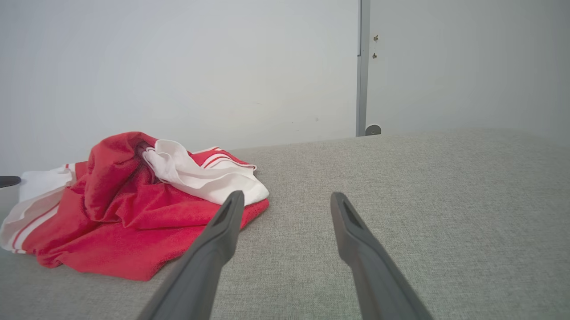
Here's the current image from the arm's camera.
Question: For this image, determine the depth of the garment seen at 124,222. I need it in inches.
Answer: Estimated at 8.5 in.

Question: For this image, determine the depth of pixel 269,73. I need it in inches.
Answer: Estimated at 21.4 in.

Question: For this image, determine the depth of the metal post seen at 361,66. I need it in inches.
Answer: Estimated at 21.6 in.

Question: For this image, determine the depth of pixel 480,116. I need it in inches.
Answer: Estimated at 24.4 in.

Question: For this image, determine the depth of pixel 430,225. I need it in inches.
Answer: Estimated at 7.5 in.

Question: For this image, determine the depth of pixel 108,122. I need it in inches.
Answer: Estimated at 25.3 in.

